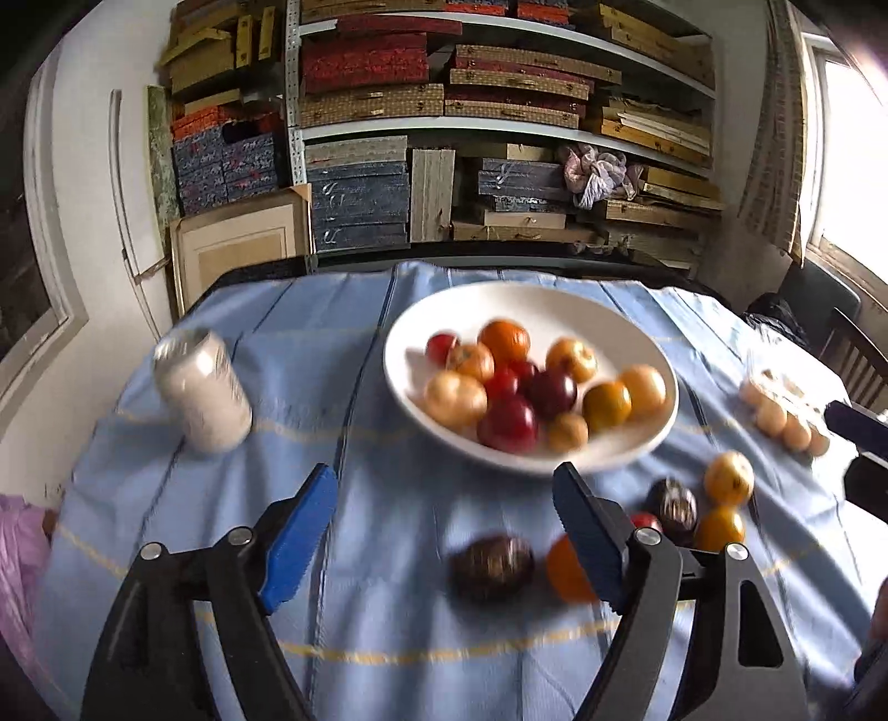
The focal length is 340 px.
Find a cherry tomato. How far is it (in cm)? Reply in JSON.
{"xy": [504, 384], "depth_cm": 24.9}
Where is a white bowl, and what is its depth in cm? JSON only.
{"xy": [550, 314], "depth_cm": 36.8}
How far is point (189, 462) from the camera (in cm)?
22.0
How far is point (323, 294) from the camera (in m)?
0.452
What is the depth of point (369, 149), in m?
1.054
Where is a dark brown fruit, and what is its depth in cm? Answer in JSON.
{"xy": [494, 567], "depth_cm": 15.5}
